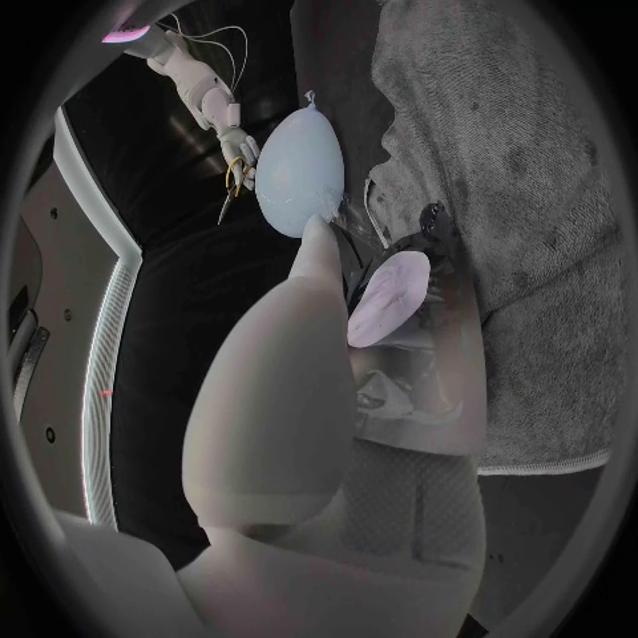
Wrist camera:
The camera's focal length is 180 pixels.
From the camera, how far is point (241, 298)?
87cm
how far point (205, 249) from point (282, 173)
107cm
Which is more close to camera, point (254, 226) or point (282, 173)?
point (282, 173)
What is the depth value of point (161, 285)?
99cm
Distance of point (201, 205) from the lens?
112cm
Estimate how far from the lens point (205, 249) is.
103cm
